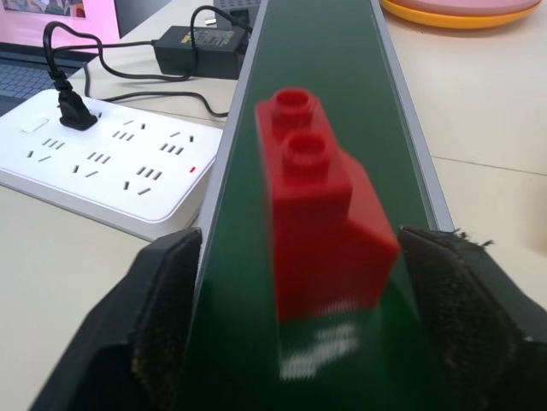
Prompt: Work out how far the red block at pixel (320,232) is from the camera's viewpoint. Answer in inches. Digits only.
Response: 3.2

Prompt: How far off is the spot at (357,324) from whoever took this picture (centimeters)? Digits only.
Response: 9.7

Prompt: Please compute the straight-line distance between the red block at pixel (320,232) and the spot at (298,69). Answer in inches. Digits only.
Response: 5.6

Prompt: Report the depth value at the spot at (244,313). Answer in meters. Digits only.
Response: 0.099

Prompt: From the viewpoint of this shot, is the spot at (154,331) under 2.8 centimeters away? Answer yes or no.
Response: No

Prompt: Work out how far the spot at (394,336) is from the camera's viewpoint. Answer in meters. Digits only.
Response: 0.094

